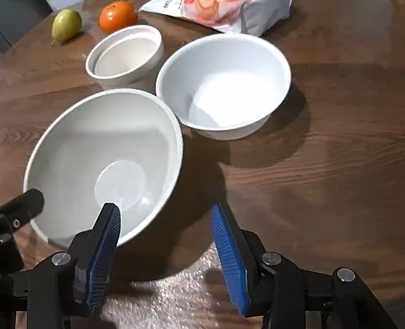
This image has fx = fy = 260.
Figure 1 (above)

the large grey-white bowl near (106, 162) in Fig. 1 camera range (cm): 23.8
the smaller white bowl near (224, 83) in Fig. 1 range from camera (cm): 26.0
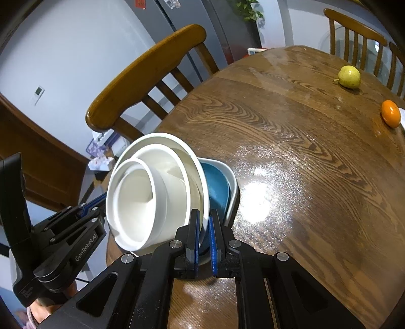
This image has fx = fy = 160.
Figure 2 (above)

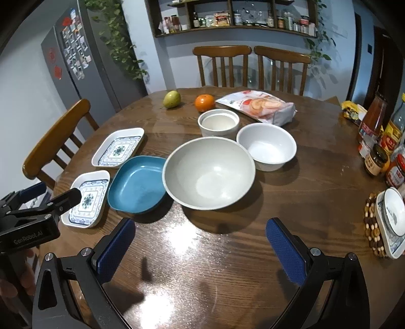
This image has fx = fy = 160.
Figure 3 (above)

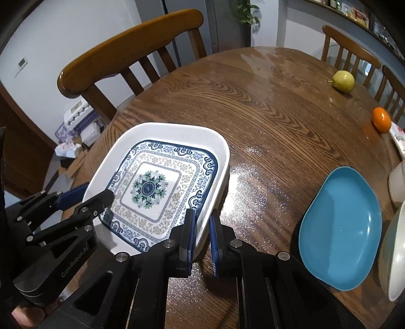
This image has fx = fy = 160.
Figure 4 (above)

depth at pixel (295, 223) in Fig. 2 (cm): 16.8
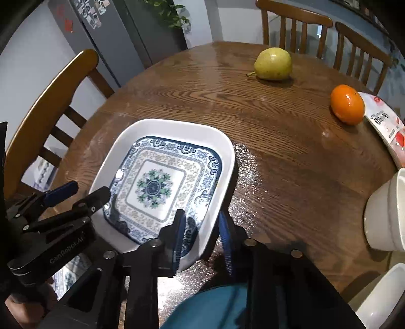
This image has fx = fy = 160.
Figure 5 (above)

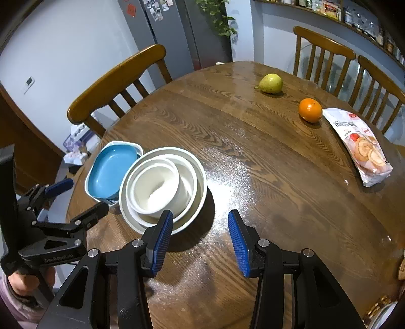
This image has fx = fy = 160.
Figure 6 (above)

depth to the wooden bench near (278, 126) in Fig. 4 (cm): 19.1
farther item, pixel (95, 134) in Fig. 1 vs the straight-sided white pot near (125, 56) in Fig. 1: straight-sided white pot near (125, 56) in Fig. 1
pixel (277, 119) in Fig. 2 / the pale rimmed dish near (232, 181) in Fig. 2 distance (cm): 14.7
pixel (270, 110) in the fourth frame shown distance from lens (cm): 20.5
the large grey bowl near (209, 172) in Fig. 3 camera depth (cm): 29.1
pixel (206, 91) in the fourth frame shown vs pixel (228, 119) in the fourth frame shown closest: pixel (228, 119) in the fourth frame shown
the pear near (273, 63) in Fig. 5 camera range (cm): 16.6
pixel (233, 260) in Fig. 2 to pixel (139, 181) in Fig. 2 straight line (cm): 12.7
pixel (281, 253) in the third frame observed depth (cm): 8.2
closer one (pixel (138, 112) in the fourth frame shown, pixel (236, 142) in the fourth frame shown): pixel (236, 142) in the fourth frame shown
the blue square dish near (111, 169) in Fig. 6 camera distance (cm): 31.7
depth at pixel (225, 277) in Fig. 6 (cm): 19.6
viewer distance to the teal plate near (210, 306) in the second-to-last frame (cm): 7.9
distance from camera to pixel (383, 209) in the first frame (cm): 17.8
